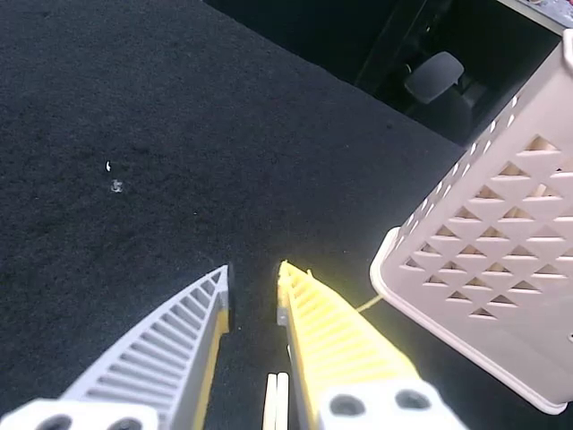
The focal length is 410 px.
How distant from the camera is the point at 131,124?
28.3cm

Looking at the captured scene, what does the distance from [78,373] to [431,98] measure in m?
0.754

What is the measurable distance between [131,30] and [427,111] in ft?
2.017

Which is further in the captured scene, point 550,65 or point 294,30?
point 294,30

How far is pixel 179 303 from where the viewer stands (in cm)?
11.7

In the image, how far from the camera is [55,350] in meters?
0.178

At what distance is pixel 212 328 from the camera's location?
0.115 meters

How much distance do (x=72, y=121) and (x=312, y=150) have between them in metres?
0.175

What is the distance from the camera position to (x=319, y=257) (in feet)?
0.863

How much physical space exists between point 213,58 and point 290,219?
0.607ft

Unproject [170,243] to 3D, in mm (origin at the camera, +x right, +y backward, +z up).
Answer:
(-61, -232, -18)

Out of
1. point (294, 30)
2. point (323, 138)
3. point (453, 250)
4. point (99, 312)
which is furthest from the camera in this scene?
point (294, 30)

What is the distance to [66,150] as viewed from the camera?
249mm

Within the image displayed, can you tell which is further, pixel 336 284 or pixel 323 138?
pixel 323 138

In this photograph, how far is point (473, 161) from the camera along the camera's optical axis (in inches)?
7.98

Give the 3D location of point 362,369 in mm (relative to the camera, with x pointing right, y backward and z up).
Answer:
(18, -89, -34)

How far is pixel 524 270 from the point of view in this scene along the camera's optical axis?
0.203 m
